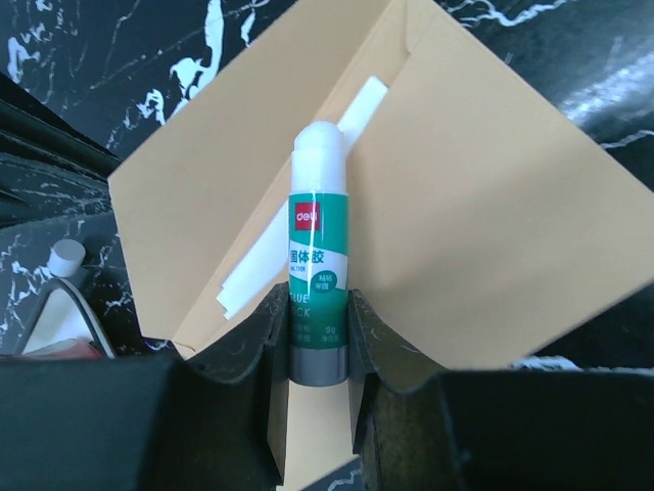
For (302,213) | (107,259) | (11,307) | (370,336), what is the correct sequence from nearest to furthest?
(370,336), (302,213), (107,259), (11,307)

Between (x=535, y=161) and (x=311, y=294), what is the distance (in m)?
0.076

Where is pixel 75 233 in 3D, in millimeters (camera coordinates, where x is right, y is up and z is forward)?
(-187, 11, 292)

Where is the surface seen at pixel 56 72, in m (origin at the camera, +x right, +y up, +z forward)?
(-0.179, 0.117, 0.260)

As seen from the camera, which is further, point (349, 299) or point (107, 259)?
point (107, 259)

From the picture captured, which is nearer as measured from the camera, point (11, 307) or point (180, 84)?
point (180, 84)

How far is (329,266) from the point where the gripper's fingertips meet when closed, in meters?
0.031

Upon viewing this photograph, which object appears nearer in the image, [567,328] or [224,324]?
[567,328]

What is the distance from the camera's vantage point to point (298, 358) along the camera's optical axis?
0.404 ft

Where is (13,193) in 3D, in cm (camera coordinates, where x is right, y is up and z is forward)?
(-11.9, 2.1, 14.9)

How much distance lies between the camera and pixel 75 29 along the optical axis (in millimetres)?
237

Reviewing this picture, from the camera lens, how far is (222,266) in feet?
0.648

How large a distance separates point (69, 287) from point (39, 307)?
72 mm

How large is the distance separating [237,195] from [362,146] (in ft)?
0.195

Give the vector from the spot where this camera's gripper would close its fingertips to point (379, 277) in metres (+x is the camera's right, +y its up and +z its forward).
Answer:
(0.021, 0.009, 0.001)

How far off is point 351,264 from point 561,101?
0.087m

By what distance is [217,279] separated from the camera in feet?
0.661

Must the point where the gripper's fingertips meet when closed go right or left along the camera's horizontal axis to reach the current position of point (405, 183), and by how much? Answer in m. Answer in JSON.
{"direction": "right", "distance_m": 0.028}

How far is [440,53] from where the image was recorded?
0.398ft

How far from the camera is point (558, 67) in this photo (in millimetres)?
106

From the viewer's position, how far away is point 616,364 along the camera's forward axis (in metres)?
0.113

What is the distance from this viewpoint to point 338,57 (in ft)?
0.452

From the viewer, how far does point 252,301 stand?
189 mm

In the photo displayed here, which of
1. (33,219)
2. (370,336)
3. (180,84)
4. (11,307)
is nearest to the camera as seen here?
(370,336)

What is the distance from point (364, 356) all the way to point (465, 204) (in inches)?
2.58

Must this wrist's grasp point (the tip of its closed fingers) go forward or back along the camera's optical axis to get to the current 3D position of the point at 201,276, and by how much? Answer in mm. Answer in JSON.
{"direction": "forward", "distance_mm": 53}
